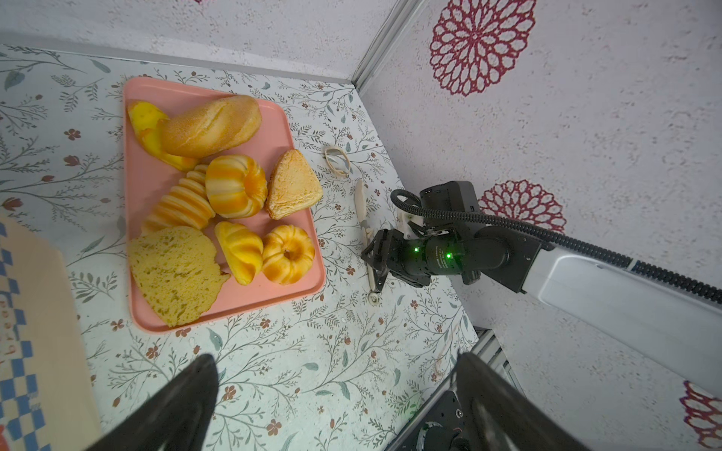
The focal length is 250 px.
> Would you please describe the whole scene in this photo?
A tray of bread-like items in various shapes rests on a surface covered with a leafy floral pattern. To the right, a black robotic gripper on a white arm reaches over the surface near a thin, pale stick-like object. Dark, blurry gripper fingers show at the bottom edge, and part of a checkered item is visible at the left.
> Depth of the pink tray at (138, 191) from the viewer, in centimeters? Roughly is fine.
35
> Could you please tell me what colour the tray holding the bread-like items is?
The tray is pink.
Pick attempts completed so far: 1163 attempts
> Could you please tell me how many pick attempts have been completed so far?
1163 attempts
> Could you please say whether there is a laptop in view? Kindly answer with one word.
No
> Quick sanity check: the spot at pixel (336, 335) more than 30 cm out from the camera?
yes
